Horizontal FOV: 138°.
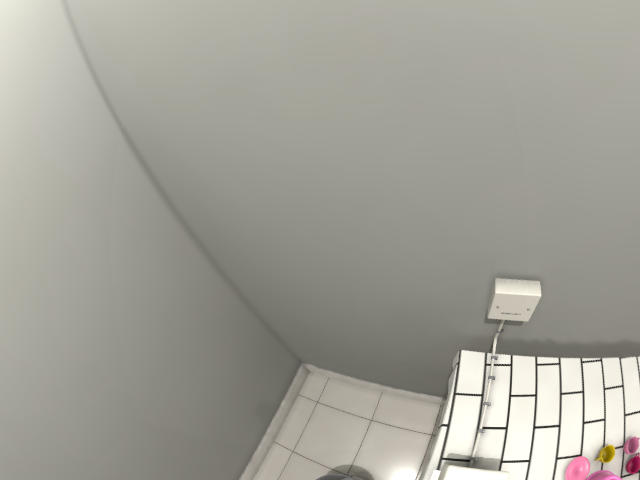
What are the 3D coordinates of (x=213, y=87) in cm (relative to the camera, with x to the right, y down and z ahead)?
(-16.6, -23.8, 34.6)

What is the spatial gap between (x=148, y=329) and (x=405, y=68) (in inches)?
32.53

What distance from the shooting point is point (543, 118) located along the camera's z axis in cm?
19.4

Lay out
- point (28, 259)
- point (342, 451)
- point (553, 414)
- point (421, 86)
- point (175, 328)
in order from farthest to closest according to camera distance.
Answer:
point (342, 451)
point (175, 328)
point (28, 259)
point (553, 414)
point (421, 86)

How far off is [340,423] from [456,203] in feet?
4.012

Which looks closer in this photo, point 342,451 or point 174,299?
point 174,299

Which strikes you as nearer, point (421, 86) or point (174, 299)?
point (421, 86)

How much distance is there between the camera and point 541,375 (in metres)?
0.381

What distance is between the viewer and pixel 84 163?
447 mm

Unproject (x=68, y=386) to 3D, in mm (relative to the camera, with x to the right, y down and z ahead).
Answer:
(-641, 374, 385)

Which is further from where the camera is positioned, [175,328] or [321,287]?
[175,328]

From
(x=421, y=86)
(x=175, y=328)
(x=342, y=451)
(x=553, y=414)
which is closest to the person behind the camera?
(x=421, y=86)

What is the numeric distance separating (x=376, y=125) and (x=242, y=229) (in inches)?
16.07

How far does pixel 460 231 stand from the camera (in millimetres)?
354

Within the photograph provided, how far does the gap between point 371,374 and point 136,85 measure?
124.6 cm

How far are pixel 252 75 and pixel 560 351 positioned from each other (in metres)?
0.857

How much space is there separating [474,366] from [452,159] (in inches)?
17.97

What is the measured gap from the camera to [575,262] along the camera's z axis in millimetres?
279

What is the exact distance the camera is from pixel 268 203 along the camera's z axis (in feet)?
1.622

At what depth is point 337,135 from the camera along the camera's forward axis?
33.3cm

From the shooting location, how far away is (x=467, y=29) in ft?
0.570

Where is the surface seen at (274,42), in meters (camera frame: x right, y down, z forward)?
(-0.056, -0.244, 0.264)

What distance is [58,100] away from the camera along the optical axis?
1.138 ft
